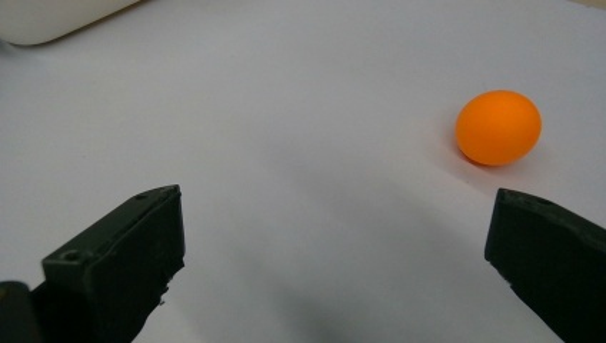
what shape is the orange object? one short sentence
It's round, like a ball.
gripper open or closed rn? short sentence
The gripper is open.
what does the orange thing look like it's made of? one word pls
Plastic
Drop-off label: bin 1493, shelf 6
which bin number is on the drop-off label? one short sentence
The label says bin 1493.
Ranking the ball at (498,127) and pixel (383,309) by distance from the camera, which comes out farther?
That would be the ball at (498,127).
